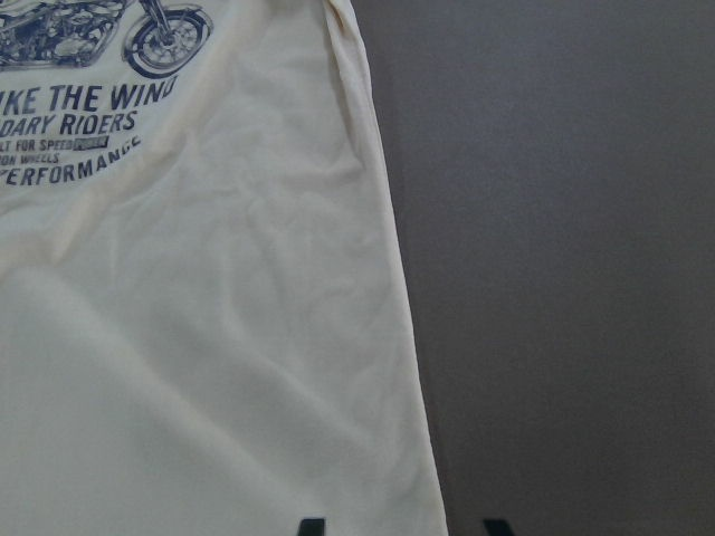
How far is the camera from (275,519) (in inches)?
7.37

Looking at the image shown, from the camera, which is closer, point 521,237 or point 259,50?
point 521,237

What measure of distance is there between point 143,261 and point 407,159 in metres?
0.13

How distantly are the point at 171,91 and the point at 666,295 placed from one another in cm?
25.1

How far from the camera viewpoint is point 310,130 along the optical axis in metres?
0.26

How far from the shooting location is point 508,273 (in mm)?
220

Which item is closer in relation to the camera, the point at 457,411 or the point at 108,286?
the point at 457,411

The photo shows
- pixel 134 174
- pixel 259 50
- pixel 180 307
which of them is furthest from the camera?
pixel 259 50

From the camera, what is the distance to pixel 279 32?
0.936 feet

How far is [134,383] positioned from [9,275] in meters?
0.08

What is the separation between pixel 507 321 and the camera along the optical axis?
0.21 m

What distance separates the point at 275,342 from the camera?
0.21m

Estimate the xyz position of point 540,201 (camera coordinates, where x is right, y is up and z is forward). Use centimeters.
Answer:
(8.2, 2.9, 23.3)

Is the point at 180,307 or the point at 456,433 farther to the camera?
the point at 180,307

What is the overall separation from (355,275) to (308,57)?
0.426 ft

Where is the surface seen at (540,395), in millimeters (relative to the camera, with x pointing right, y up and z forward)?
(70, -50, 200)

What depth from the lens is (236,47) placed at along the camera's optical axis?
28.3 cm

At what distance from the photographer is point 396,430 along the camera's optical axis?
196 mm

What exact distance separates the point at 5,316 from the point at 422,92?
22.0 centimetres

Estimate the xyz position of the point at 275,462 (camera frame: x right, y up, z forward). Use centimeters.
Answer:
(-3.2, -7.4, 19.5)

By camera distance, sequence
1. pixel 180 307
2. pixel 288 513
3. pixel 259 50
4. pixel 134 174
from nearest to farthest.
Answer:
pixel 288 513, pixel 180 307, pixel 134 174, pixel 259 50

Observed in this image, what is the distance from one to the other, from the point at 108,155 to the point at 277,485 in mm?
177

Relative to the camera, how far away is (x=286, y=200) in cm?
24.1
